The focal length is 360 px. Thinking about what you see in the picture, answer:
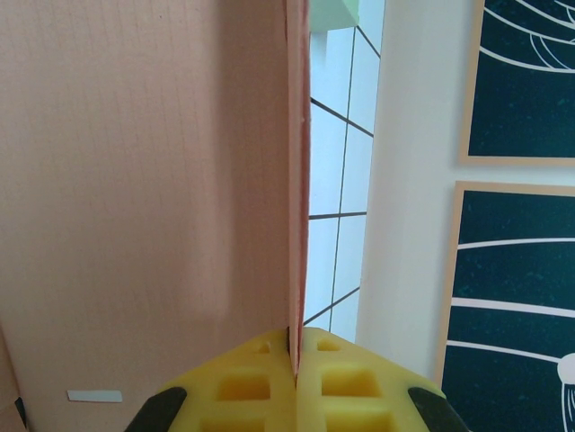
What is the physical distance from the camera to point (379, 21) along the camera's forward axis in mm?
433

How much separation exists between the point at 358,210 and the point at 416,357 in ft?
0.731

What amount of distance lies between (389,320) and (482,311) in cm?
11.8

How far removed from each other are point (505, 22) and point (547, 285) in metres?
0.315

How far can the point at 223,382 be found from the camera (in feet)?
0.222

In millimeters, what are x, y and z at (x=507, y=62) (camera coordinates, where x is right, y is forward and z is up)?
(262, 419, 187)

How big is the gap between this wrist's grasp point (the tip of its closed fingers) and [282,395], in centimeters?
3.3

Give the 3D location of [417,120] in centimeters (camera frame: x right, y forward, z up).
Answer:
(17.2, 46.8, 13.2)

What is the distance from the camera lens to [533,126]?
1.343ft

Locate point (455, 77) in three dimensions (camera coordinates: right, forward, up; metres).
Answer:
(0.213, 0.445, 0.179)

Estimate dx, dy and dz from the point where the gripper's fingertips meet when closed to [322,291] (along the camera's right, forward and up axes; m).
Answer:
(0.033, 0.268, -0.038)

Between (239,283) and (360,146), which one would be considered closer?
(239,283)

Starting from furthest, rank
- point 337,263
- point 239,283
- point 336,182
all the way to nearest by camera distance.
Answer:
point 337,263 > point 336,182 > point 239,283

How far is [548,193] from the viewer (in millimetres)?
405

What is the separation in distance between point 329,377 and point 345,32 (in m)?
0.353

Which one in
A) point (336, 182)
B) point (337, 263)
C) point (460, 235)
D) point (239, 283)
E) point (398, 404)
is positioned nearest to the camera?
point (398, 404)

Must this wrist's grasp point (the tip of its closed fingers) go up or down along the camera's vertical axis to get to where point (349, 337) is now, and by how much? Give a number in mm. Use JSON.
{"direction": "down", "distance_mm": 118}

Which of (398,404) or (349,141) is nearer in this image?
(398,404)

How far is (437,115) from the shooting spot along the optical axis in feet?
1.496

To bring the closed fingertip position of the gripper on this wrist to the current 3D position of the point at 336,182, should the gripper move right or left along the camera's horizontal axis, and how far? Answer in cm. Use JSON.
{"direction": "right", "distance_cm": 4.8}

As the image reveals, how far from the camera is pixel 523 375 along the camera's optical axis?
0.423 metres

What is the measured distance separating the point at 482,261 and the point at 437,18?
1.030ft

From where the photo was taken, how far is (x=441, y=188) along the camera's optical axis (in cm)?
45.8

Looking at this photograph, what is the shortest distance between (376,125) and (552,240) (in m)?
0.247

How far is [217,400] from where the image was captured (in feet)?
0.197

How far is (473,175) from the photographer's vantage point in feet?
1.443

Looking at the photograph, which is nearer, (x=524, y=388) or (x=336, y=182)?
(x=336, y=182)
